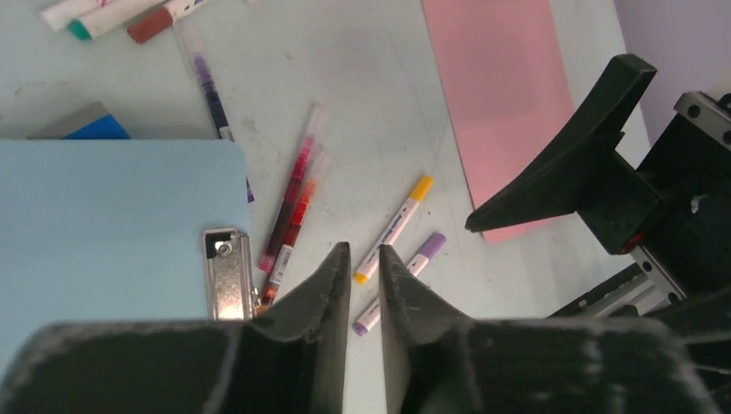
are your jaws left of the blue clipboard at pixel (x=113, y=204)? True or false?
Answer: False
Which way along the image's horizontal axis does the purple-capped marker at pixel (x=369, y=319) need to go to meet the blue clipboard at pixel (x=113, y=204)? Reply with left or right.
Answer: Left
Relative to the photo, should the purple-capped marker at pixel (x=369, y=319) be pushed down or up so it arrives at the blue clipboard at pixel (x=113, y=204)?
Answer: Up
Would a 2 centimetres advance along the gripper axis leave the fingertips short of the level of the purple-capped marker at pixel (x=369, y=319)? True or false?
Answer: True
